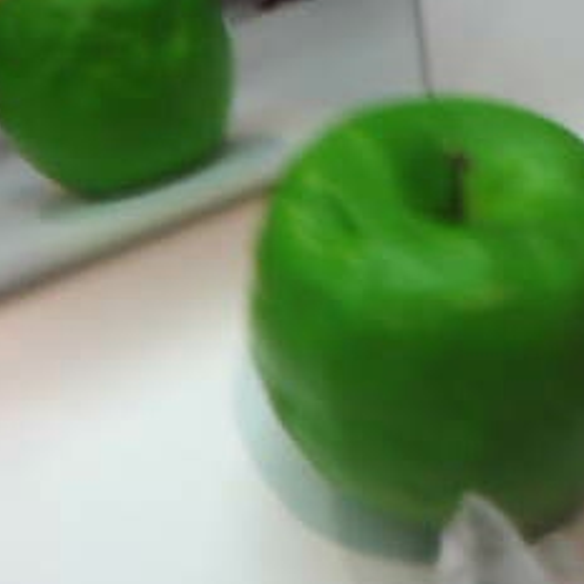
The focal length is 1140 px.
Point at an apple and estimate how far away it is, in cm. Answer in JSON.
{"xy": [459, 308], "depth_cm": 18.6}
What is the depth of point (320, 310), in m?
0.194
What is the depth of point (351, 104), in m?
0.314
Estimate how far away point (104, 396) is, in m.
0.259
